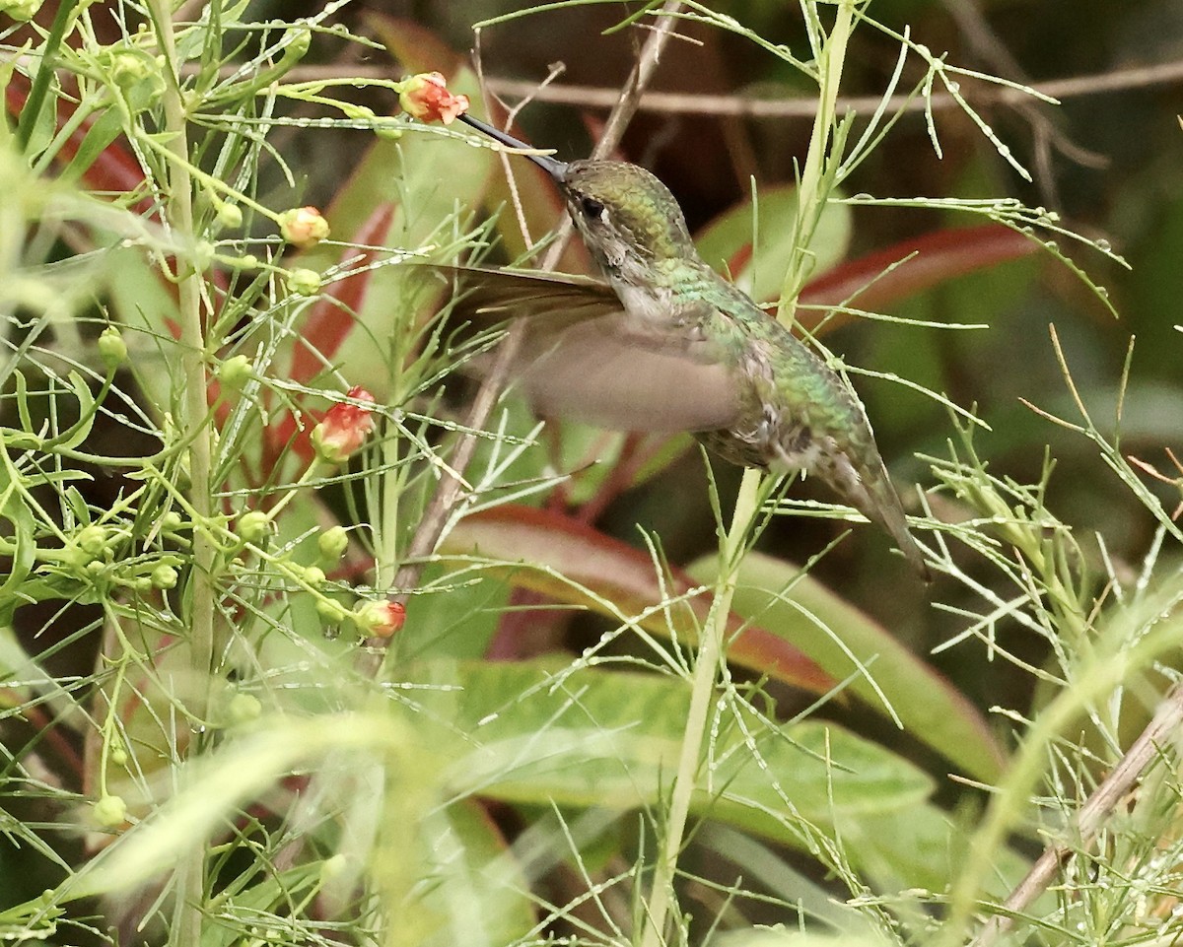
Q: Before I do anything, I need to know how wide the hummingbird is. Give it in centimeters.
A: Roughly 2.8cm
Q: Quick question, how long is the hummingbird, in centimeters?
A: Roughly 9.9cm
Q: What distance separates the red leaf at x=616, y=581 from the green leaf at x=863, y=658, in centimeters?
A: Roughly 4.7cm
